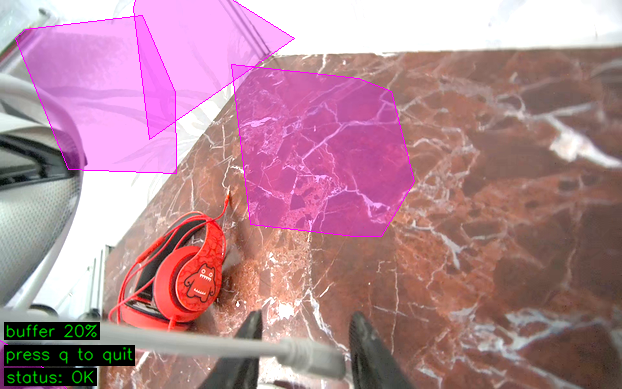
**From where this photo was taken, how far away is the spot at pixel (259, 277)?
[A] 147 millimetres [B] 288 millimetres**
[B] 288 millimetres

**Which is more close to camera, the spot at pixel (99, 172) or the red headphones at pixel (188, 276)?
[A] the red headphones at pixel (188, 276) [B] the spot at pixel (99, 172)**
[A] the red headphones at pixel (188, 276)

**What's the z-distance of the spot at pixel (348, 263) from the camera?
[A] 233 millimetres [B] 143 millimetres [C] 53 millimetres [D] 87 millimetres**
[A] 233 millimetres

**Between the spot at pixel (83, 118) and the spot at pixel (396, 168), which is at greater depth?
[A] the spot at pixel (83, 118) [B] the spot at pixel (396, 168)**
[A] the spot at pixel (83, 118)

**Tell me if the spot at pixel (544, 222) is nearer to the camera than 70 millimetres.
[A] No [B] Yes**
[A] No

